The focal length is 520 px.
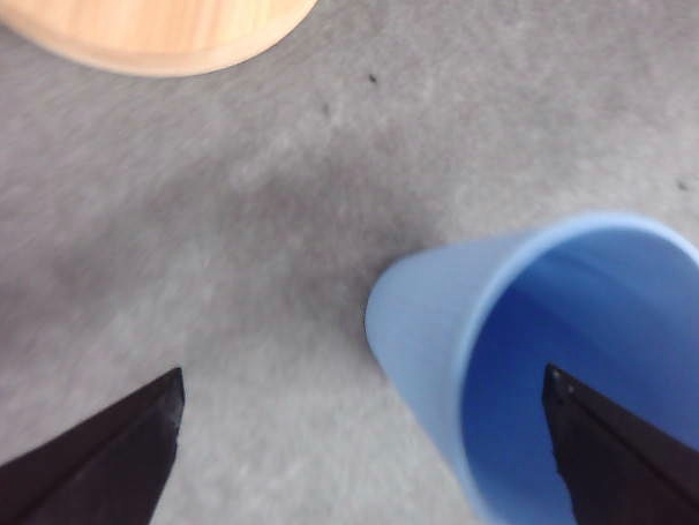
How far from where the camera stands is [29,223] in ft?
0.615

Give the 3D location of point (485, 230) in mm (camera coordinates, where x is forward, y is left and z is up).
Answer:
(234, -61, 15)

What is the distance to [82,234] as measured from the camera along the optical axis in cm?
19.2

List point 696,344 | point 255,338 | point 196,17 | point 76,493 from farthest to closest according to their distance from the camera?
point 255,338, point 196,17, point 696,344, point 76,493

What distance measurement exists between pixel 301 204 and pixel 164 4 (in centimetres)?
8.5

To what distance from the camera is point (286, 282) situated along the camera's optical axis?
211 mm

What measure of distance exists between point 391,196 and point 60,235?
126 millimetres

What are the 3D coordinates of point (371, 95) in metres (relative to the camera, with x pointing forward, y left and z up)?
(0.217, -0.009, 0.070)

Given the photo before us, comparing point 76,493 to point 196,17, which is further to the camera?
point 196,17

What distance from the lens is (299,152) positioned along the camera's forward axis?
0.691 feet

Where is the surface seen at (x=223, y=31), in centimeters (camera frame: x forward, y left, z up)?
(19.1, 4.6, 8.4)

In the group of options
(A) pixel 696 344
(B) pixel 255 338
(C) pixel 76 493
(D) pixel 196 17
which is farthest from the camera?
(B) pixel 255 338

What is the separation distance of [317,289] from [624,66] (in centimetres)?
18.3

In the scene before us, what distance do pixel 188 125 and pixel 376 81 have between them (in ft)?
0.255

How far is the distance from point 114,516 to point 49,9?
0.166 m

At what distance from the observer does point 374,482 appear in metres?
0.225

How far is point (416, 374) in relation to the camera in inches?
5.64

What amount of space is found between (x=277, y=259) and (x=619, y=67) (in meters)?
0.187

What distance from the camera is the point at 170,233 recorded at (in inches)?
7.86

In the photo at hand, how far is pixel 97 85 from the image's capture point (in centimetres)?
19.2

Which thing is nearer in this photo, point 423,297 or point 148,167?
point 423,297

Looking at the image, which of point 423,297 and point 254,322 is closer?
point 423,297

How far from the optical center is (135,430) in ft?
0.315
